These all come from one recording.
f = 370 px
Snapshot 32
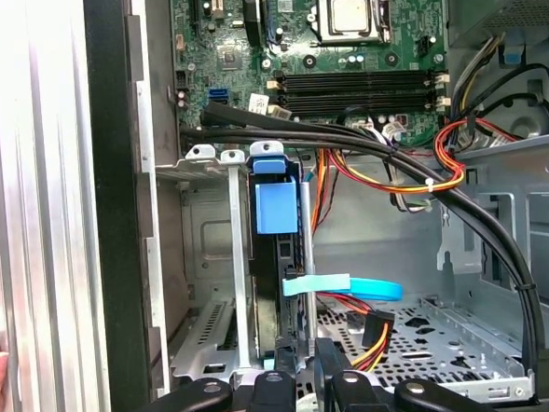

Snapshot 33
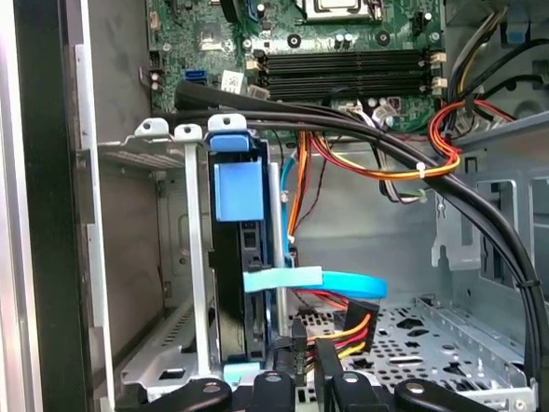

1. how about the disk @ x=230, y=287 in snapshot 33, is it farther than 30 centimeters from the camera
No
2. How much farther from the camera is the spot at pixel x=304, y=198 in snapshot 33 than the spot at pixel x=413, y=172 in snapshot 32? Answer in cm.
6.1
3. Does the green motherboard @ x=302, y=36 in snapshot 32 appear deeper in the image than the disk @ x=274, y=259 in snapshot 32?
Yes
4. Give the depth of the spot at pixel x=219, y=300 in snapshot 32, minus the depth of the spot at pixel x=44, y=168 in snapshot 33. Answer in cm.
18.8
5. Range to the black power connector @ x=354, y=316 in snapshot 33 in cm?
18.7
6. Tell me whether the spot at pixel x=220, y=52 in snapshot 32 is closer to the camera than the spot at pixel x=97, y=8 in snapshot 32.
No
